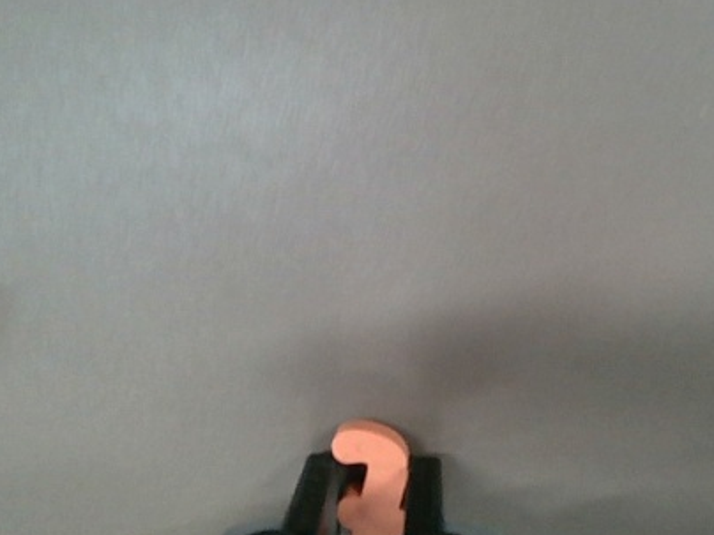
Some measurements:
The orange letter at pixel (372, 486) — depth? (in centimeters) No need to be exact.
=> Around 15 cm.
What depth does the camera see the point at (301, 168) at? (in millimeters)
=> I'd say 164 mm.
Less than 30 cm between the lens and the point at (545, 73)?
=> yes
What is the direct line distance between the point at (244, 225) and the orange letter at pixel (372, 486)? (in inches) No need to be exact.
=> Approximately 3 in.
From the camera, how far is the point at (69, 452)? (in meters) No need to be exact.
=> Approximately 0.17 m.
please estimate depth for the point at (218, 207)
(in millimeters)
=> The point at (218, 207) sits about 167 mm away.
